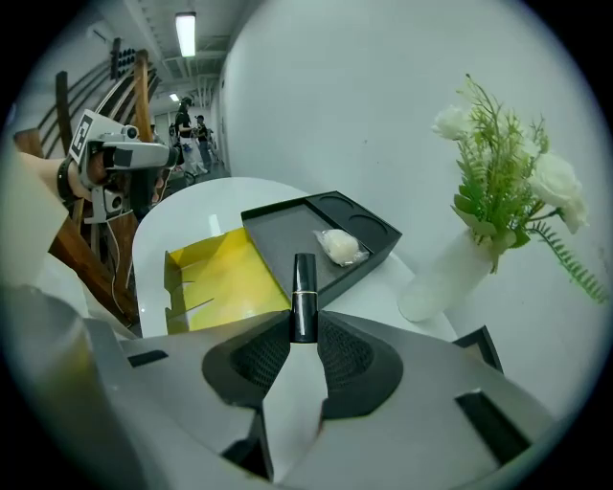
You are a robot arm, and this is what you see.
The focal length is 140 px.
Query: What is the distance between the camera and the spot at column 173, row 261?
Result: 20.7 centimetres
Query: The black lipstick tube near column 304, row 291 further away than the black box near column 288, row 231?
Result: No
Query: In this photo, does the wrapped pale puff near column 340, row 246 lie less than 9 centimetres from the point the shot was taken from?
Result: No
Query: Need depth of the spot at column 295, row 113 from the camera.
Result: 49.0 centimetres
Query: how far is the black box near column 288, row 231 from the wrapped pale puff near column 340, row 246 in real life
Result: 10.4 centimetres
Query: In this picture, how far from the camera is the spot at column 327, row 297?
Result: 18.8 centimetres
